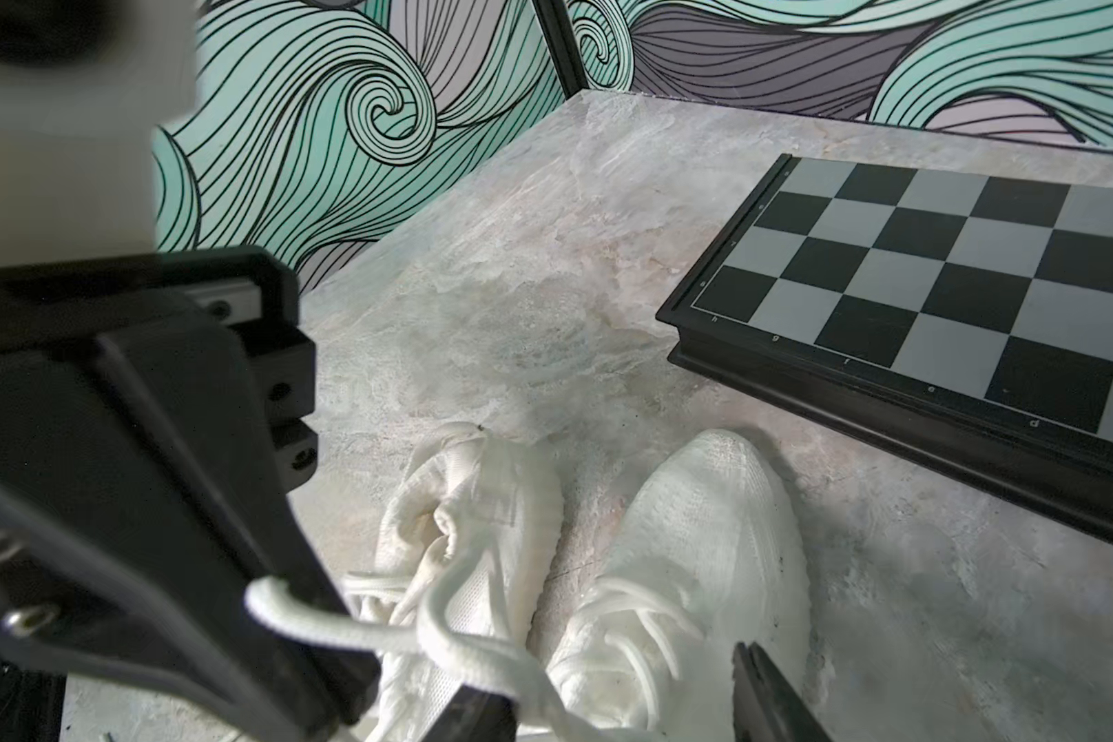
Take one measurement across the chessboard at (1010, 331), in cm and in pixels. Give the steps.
Actual size ≈ 15.7 cm
Edges: (953, 475), (1070, 184)
Apparent size = √((1070 − 953)² + (475 − 184)²) = 314 px
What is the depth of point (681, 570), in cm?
19.1
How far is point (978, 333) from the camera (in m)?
0.206
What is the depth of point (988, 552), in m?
0.191
